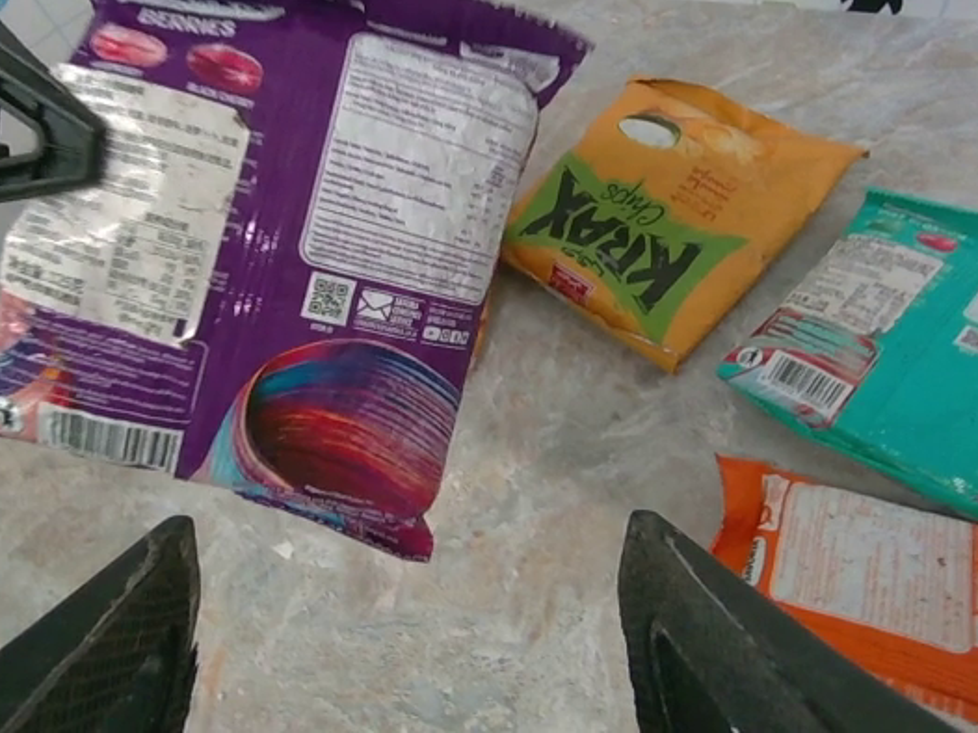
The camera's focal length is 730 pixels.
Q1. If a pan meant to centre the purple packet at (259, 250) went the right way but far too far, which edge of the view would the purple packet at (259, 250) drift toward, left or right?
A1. right

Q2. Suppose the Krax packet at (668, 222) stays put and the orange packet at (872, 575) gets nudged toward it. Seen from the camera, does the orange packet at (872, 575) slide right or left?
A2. left

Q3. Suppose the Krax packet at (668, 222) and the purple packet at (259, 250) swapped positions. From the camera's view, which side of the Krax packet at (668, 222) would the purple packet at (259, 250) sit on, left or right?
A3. right

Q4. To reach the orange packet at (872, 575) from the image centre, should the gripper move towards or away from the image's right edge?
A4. towards

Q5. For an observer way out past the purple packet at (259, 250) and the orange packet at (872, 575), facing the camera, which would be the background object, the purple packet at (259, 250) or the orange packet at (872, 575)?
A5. the purple packet

